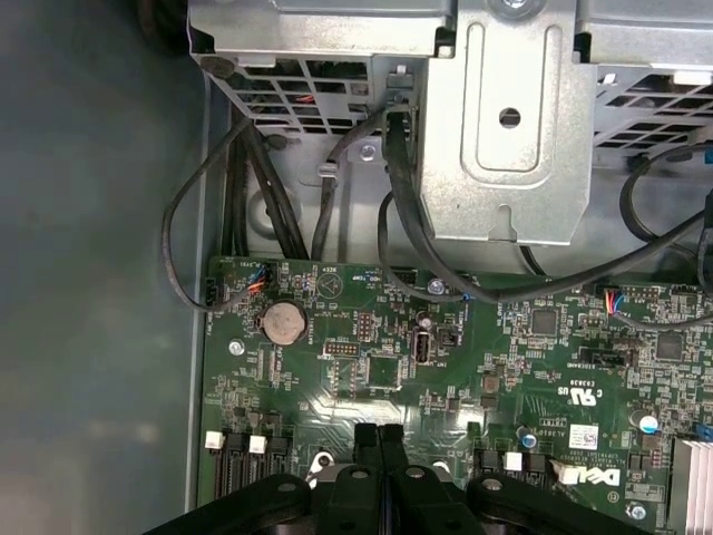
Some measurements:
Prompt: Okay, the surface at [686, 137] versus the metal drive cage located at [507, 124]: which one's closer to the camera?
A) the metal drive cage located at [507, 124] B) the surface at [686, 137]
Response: A

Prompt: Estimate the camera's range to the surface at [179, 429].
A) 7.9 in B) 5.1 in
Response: A

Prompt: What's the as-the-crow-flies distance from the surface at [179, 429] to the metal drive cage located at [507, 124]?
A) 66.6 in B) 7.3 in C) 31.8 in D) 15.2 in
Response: B

